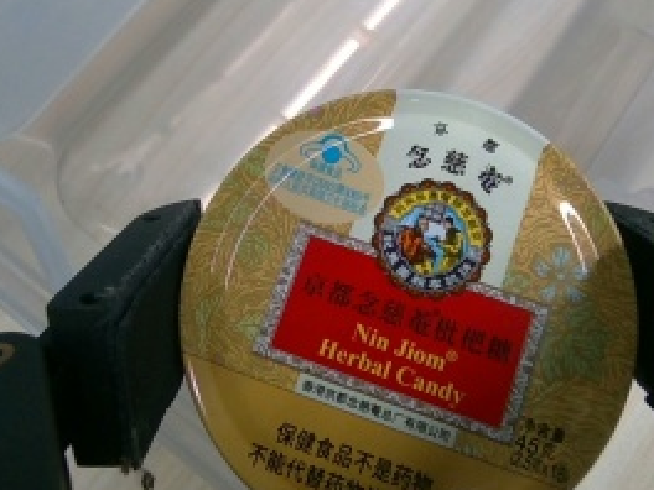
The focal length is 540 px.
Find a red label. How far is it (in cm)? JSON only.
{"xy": [434, 350], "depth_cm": 7.7}
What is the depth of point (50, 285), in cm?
20.2
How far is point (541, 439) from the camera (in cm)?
7.6
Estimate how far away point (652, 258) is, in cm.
8.2
